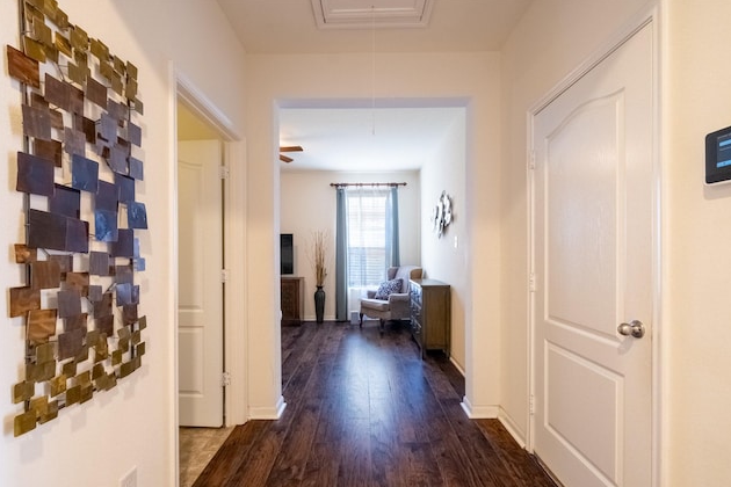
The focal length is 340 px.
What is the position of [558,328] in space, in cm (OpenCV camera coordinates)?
(105, 46, 186)

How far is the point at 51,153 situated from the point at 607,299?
80.8 inches

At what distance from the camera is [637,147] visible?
133cm

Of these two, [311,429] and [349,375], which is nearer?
[311,429]

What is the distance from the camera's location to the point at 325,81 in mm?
2605

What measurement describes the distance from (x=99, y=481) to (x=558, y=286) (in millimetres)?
2136

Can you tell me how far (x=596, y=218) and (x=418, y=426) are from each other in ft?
5.99

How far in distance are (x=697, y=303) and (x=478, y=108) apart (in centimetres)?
195

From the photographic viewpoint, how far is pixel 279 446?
7.30ft

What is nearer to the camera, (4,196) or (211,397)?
(4,196)

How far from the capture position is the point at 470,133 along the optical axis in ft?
8.77

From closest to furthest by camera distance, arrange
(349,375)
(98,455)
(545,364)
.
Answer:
(98,455)
(545,364)
(349,375)

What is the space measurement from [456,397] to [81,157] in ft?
9.88

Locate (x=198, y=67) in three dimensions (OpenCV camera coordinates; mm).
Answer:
(-903, -953, 1862)

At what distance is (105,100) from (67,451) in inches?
42.8

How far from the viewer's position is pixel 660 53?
3.92 ft

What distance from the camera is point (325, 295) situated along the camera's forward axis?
6.43 metres

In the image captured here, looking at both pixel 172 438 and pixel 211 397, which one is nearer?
pixel 172 438

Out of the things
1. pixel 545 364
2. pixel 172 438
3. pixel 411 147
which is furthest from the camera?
pixel 411 147

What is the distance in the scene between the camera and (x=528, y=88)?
218 centimetres

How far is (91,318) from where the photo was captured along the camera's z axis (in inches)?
42.9

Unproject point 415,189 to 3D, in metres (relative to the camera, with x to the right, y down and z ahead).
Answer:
(0.96, -1.02, 6.51)

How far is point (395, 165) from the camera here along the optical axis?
19.9ft
